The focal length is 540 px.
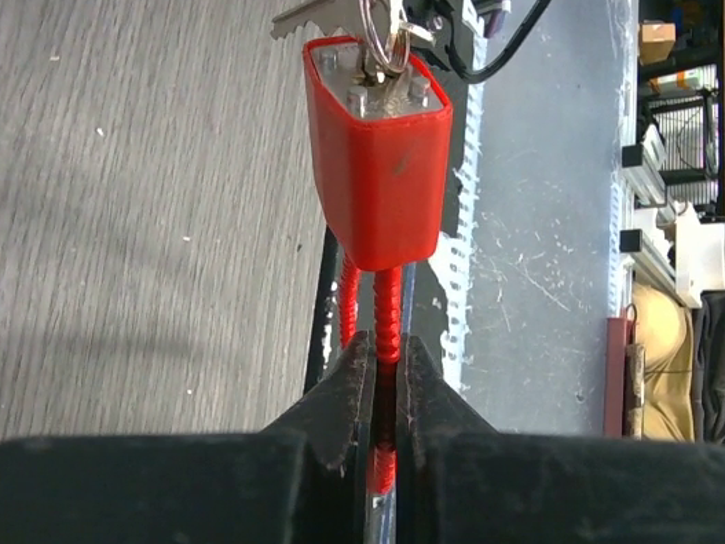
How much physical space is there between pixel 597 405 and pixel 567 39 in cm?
38.3

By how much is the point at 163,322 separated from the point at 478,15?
1.066 feet

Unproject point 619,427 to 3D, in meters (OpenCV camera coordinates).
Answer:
(0.282, 0.170, 0.571)

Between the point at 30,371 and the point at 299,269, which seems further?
the point at 299,269

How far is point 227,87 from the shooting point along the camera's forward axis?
8.46 inches

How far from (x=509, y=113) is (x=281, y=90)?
0.238 meters

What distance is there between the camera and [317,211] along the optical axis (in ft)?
0.825

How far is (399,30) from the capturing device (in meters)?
0.086

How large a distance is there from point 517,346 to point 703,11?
492.1 centimetres

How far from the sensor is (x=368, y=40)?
0.084 metres

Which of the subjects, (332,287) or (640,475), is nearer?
(640,475)

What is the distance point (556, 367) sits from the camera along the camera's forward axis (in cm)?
47.7

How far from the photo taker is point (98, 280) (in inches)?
6.86

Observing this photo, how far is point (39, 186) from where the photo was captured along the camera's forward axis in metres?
0.162

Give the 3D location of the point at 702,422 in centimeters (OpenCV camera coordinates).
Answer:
(63.9, 28.2, 96.9)

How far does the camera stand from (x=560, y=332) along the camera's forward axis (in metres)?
0.489

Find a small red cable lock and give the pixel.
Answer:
(379,156)

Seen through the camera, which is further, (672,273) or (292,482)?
(672,273)
